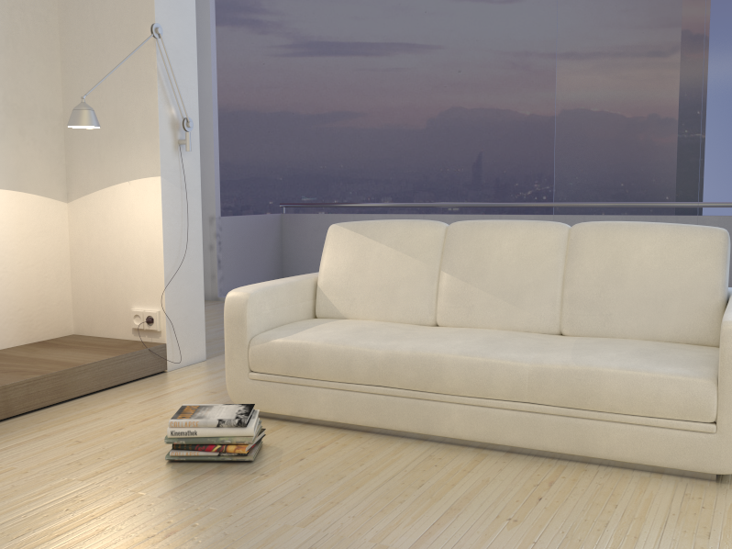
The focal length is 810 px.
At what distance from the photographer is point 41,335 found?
4621 mm

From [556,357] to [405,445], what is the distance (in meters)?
0.68

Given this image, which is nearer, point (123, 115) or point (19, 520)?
point (19, 520)

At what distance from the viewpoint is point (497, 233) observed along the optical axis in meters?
3.71

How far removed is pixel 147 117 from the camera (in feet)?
14.5

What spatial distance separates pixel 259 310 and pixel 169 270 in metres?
1.09

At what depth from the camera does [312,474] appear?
288 centimetres

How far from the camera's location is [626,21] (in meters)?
5.75

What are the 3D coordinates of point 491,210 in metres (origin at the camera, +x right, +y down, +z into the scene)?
(1.79, -0.91, 11.68)

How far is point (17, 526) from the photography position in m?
2.43

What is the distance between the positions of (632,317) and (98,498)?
2.17 metres

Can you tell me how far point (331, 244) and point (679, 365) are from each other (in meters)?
1.81

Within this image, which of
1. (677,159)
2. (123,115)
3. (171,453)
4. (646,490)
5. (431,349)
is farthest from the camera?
(677,159)

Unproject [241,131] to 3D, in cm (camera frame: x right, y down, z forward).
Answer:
(-164, -189, 1075)

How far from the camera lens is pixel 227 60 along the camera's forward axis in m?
10.6

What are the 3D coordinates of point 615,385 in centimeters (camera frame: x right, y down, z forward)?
(88, 39, 287)

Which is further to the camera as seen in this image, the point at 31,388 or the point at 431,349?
the point at 31,388

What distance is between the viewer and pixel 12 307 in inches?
175

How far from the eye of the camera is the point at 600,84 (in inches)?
231

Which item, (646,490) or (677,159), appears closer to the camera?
(646,490)

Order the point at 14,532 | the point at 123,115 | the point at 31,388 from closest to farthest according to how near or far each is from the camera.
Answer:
the point at 14,532 < the point at 31,388 < the point at 123,115

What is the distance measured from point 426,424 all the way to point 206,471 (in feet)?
2.88

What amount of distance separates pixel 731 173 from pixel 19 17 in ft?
14.9
